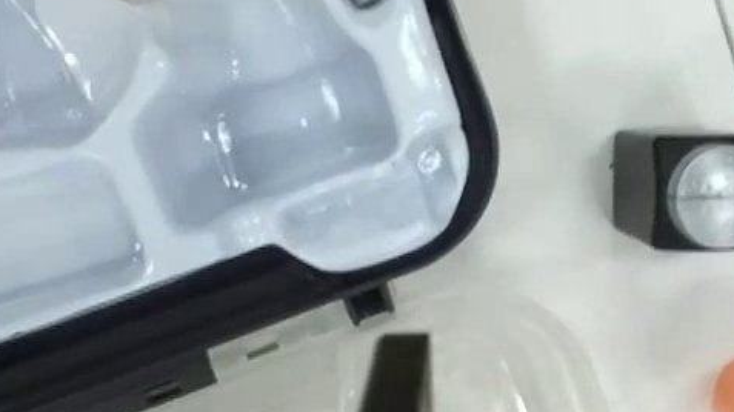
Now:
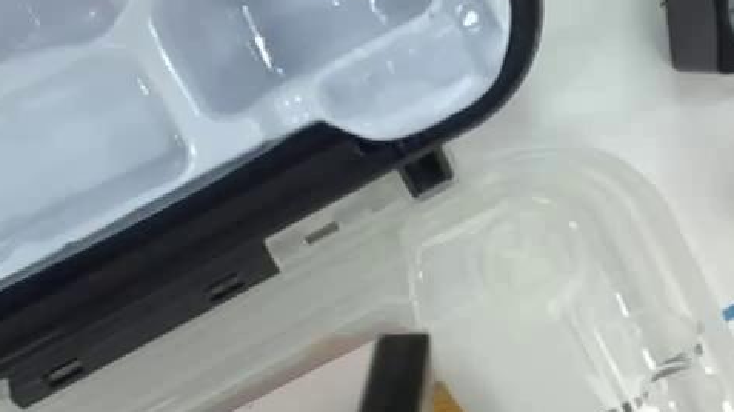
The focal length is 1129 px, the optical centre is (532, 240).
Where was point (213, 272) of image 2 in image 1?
[154, 375]
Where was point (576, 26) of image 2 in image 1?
[526, 175]
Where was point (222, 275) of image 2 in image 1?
[162, 379]
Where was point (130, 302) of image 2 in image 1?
[68, 394]
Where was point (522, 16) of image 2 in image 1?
[477, 173]
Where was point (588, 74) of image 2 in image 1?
[532, 221]
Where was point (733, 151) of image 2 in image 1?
[659, 308]
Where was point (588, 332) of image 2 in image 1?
out of view
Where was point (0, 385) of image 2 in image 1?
out of view
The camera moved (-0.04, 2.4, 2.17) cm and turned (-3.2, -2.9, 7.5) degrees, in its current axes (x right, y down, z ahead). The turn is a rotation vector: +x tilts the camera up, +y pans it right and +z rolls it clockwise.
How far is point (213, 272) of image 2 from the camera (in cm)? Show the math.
Same point in image 1: (154, 375)
Lens distortion: small
With the camera's turn undone = (154, 375) rotated by (3.2, 2.9, -7.5) degrees = (235, 353)
Shift in y = 353 - 272 = 81 px
Pixels from centre = 353 - 240 = 113 px
Depth = (focal length * move down - pixels from centre * move ahead) / shift = (1129 * 2.4 - 113 * 2.17) / 81 = (2709.6 - 245.21) / 81 = 2464.39 / 81 = 30.4 cm
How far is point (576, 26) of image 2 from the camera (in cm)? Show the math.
Same point in image 1: (526, 175)
Lens distortion: small
With the camera's turn undone = (526, 175) rotated by (3.2, 2.9, -7.5) degrees = (571, 109)
Shift in y = 109 - 26 = 83 px
Pixels from centre = 109 - 240 = -131 px
Depth = (focal length * move down - pixels from centre * move ahead) / shift = (1129 * 2.4 - (-131) * 2.17) / 83 = (2709.6 - (-284.27)) / 83 = 2993.87 / 83 = 36.1 cm
